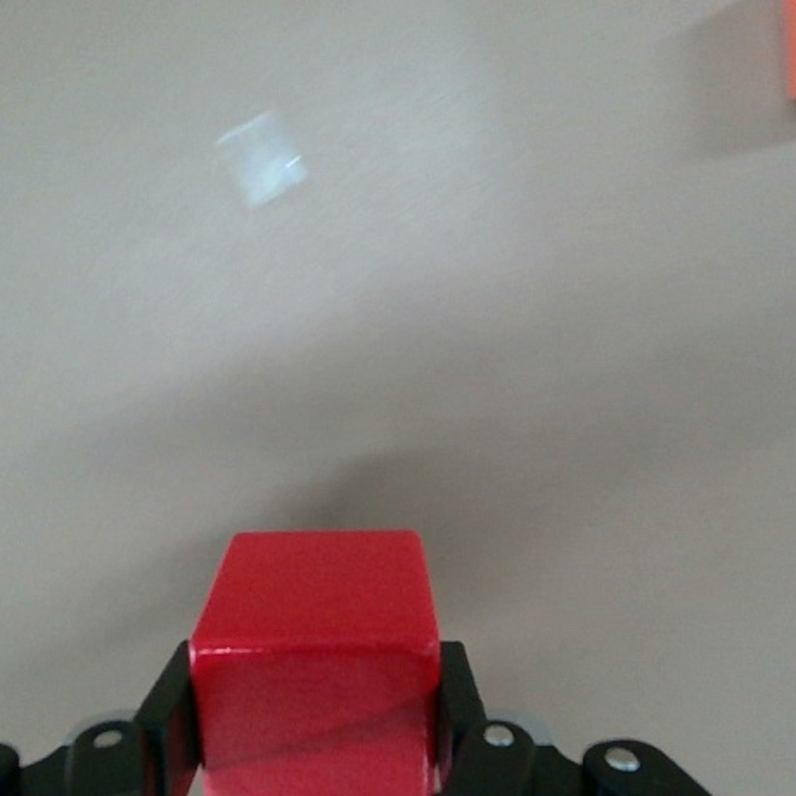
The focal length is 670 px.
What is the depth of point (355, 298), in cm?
27.8
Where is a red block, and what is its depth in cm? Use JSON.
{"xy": [315, 644], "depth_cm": 13.3}
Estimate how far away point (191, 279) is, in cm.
27.2
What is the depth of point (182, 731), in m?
0.133
